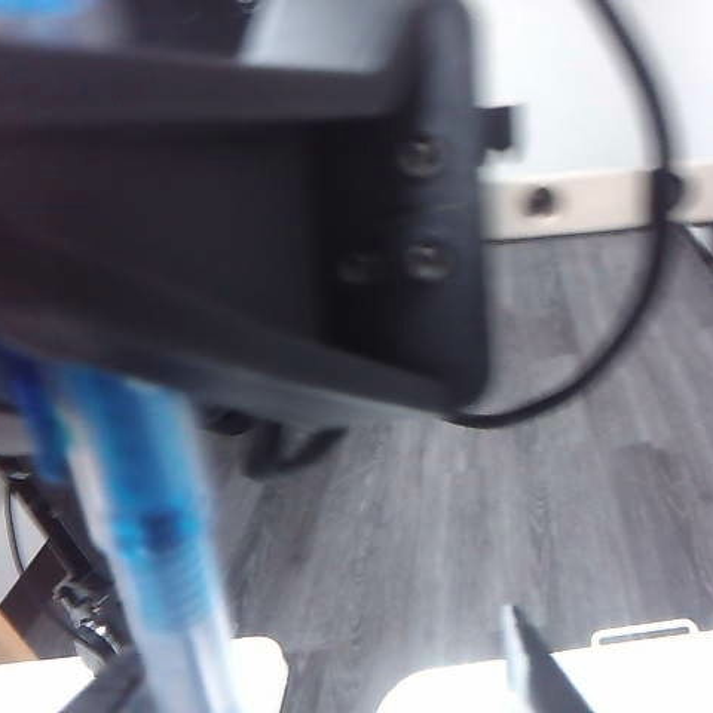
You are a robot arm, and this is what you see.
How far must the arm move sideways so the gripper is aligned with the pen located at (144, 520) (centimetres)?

1.7 cm left

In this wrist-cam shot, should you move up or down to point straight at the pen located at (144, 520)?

up

